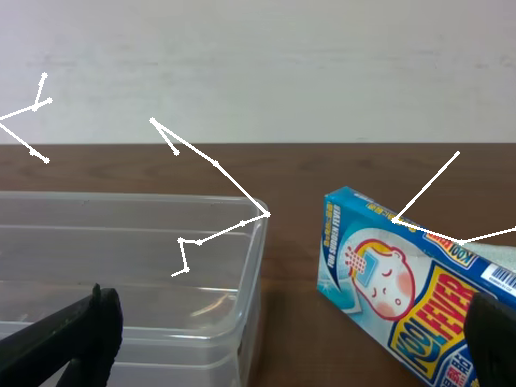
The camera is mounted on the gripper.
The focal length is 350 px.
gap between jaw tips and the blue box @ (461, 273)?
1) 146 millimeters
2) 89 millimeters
1) 146 millimeters
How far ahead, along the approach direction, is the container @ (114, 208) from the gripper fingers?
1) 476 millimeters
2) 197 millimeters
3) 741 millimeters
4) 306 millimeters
2) 197 millimeters
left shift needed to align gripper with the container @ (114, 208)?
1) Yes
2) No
1) Yes
